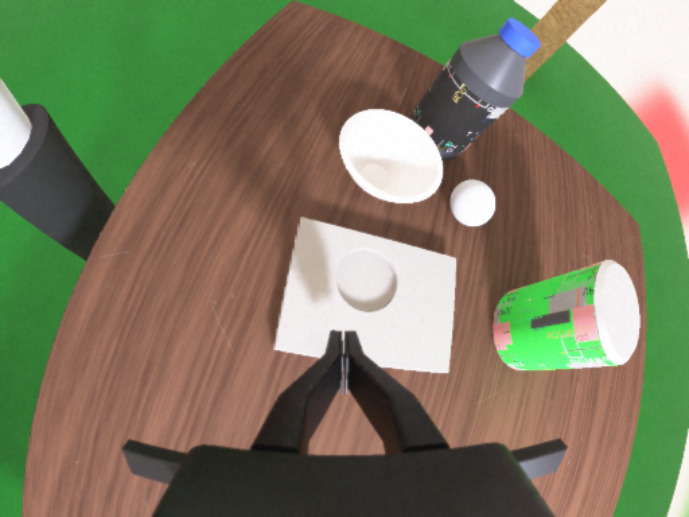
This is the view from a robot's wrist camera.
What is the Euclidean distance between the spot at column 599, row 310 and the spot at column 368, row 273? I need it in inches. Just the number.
6.2
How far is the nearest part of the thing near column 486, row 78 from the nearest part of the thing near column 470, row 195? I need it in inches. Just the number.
1.3
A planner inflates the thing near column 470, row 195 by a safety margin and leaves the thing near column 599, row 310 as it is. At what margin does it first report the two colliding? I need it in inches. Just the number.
2.6
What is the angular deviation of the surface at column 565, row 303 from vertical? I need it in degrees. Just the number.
0
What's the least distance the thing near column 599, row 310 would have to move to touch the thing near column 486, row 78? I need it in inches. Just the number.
5.3
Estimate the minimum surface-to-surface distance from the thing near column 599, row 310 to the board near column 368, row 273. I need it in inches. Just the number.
1.9
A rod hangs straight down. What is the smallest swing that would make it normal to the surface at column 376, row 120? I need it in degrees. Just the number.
61
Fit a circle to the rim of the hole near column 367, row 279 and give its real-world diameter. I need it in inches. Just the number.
1.7
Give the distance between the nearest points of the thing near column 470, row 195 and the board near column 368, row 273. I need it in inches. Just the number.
1.3
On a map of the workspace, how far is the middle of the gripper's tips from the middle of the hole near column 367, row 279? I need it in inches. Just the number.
2.1
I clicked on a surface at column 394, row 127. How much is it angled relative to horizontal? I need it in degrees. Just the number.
61
